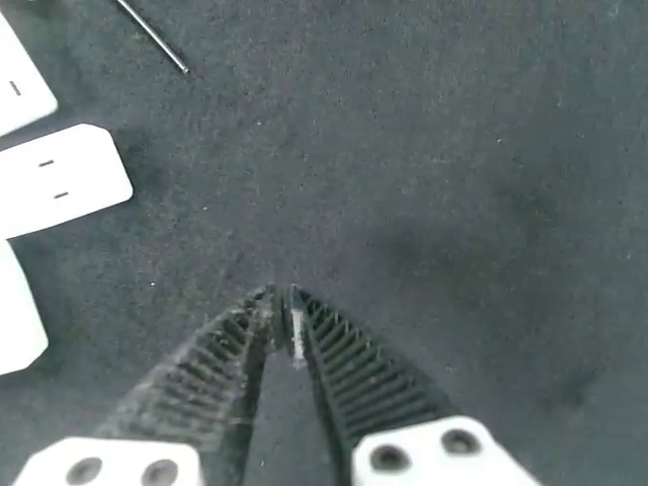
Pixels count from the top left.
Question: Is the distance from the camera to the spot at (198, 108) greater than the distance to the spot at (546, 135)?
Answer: nope

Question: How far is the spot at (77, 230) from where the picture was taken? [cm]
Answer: Maybe 18.6 cm.

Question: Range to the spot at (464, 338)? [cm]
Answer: Somewhere near 22.6 cm.

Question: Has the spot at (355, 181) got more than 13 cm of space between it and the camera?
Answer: yep

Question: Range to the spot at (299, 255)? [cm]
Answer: Close to 20.5 cm.

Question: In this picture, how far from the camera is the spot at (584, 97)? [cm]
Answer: It's 22.6 cm away.

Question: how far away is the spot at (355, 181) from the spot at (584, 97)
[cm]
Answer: About 12.3 cm.

